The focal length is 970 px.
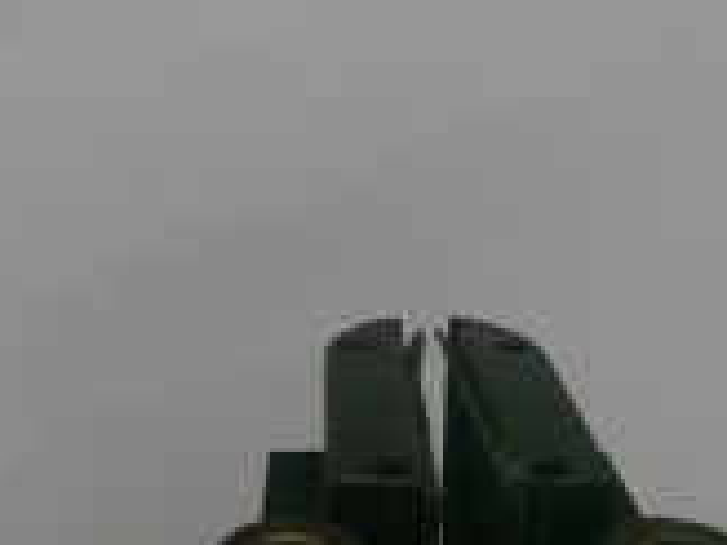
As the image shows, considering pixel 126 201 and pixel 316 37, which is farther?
pixel 316 37

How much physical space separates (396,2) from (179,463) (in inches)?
5.19

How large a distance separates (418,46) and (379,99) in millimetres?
20

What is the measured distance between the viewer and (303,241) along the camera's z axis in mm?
198

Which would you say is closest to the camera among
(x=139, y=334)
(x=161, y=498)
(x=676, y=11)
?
(x=161, y=498)

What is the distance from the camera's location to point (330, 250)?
0.644 feet

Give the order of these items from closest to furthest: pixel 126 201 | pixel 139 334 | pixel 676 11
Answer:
pixel 139 334
pixel 126 201
pixel 676 11

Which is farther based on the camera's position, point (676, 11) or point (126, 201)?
point (676, 11)

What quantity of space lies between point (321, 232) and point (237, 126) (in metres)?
0.038

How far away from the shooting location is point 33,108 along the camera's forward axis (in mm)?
227

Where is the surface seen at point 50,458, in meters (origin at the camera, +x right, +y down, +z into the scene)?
(-0.057, 0.034, 0.170)

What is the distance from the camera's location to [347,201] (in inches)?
8.03

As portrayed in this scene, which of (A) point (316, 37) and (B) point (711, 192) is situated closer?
(B) point (711, 192)

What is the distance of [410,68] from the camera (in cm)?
22.8

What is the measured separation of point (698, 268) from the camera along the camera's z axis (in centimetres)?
18.9

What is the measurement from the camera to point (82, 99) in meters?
0.228

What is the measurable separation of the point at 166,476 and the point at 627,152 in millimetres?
117

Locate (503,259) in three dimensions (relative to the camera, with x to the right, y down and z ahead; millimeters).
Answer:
(27, -2, 192)

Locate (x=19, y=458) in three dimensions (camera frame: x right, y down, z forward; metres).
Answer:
(-0.062, 0.034, 0.170)

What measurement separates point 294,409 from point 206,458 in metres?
0.018

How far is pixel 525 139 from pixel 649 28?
4.7cm

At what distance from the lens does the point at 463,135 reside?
214mm

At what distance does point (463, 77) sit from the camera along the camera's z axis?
225mm
